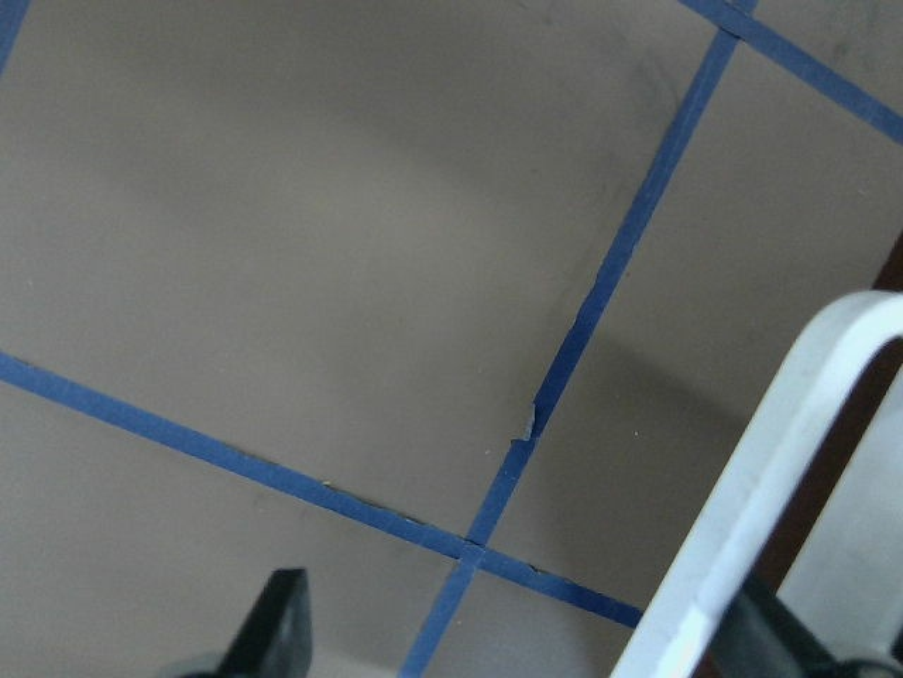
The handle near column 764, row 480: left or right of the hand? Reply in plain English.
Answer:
To line up with the handle near column 764, row 480, the gripper must shift right.
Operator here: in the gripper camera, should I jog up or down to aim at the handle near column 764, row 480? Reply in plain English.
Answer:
Per the wrist feed, pointing the jaws at the handle near column 764, row 480 needs a move up.
